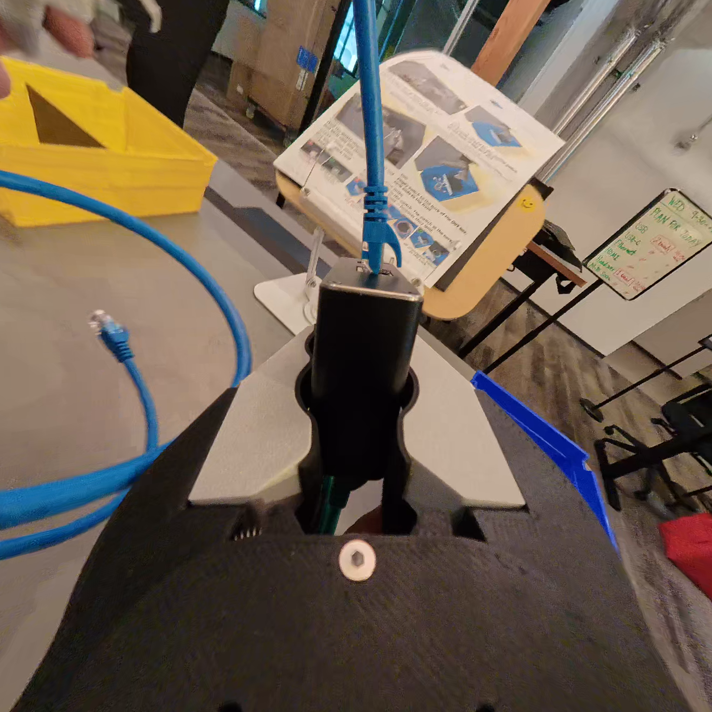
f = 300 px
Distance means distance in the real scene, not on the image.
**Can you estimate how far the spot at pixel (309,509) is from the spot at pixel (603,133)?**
Roughly 187.9 in.

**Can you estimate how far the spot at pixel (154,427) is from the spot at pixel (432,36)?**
Roughly 209.5 in.

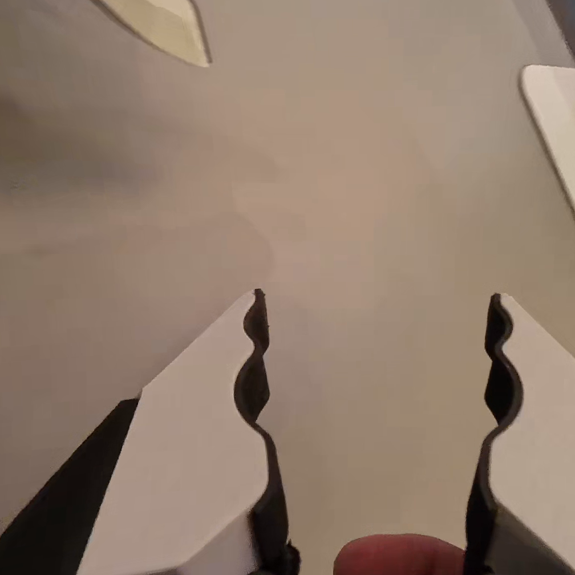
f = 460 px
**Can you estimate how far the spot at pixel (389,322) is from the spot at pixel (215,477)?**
Roughly 6.7 in.

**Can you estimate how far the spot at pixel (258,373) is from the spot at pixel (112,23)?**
Roughly 7.3 in.

